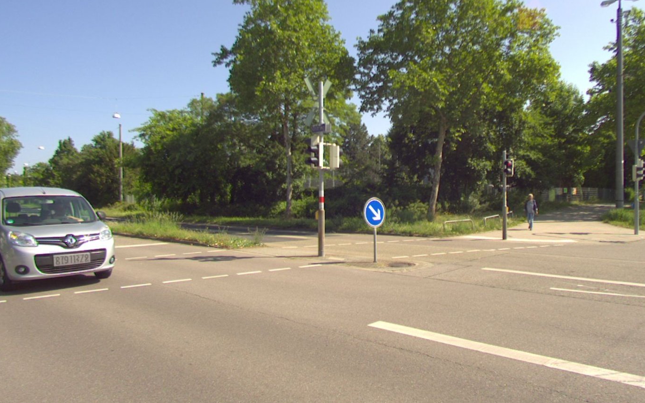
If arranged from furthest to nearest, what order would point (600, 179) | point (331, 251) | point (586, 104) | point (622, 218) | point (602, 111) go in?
point (600, 179) → point (586, 104) → point (602, 111) → point (622, 218) → point (331, 251)

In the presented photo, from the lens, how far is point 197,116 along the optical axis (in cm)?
3948

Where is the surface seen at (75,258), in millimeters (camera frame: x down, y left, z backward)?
(1013, 4529, -8953)

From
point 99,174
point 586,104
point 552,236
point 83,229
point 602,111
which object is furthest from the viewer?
point 99,174

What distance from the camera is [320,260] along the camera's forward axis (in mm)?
11225

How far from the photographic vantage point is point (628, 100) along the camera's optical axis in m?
26.3

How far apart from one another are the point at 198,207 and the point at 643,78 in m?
32.3

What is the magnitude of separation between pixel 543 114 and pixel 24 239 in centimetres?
3508

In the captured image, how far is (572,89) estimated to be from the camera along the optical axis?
38752 millimetres

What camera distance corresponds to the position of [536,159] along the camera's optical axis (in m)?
34.1

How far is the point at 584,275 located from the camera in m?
8.36

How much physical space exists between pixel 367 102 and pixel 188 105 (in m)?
20.9

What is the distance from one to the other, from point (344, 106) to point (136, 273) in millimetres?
29106

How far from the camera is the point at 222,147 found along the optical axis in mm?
32146

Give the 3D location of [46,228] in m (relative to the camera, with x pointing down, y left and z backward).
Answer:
(0.47, 5.06, -8.97)

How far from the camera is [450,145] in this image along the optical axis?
3313 centimetres

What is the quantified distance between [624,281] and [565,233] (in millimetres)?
12341

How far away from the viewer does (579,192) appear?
143 feet

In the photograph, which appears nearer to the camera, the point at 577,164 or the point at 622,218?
the point at 622,218

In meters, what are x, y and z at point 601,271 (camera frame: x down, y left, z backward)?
(1.31, -5.38, -8.78)

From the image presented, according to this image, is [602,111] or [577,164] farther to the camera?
[577,164]

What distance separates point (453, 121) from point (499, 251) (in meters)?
11.6

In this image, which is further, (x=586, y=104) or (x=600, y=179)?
(x=600, y=179)
